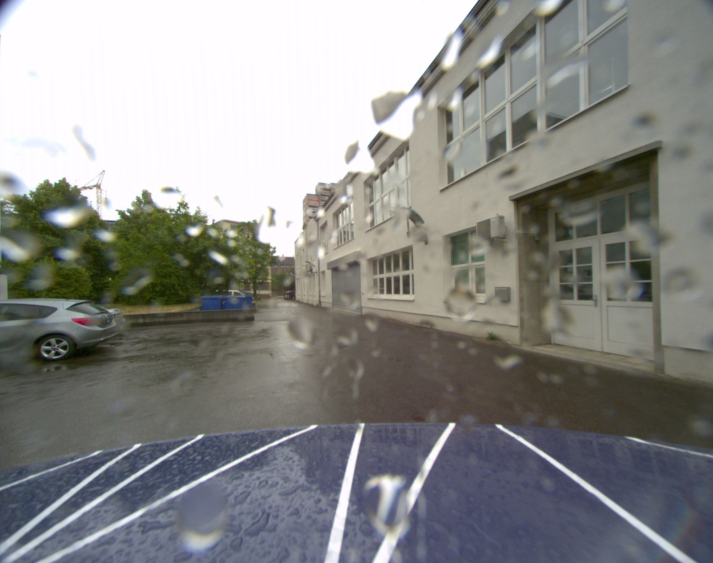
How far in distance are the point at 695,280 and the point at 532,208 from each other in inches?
116

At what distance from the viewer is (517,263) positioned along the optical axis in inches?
242

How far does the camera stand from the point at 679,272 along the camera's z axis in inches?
147

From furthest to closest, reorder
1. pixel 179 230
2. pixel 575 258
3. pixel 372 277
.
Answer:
1. pixel 179 230
2. pixel 372 277
3. pixel 575 258

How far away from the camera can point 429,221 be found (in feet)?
30.6

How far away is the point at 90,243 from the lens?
2864 centimetres

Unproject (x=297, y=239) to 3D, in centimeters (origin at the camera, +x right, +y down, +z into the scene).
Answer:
(-828, -585, 3853)

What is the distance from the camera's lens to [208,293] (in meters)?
21.5

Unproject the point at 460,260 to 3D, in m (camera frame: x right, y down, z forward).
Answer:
(3.44, -0.67, 8.76)

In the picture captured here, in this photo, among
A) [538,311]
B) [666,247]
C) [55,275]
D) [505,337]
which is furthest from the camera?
[55,275]

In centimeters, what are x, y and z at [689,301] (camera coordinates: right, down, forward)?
(466, 29, 364)

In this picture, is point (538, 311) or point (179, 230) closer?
point (538, 311)

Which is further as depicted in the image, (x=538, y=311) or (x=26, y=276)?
(x=26, y=276)

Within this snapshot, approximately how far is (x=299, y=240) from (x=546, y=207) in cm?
3416

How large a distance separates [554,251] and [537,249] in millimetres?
455

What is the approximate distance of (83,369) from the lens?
20.3ft

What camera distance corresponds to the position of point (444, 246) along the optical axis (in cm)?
866

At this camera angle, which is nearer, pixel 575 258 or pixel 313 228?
pixel 575 258

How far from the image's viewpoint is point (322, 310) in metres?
21.6

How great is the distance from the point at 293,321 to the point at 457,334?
839cm

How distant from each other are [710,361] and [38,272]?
1048 inches

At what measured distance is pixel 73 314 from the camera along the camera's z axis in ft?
22.4

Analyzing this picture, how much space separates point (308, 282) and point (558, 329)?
26911 millimetres
